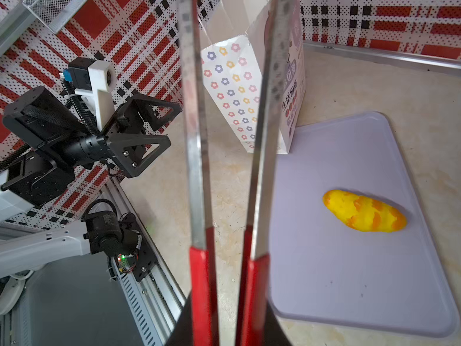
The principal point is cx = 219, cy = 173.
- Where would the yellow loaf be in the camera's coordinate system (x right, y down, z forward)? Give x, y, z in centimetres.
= (23.7, 6.4, 34.0)
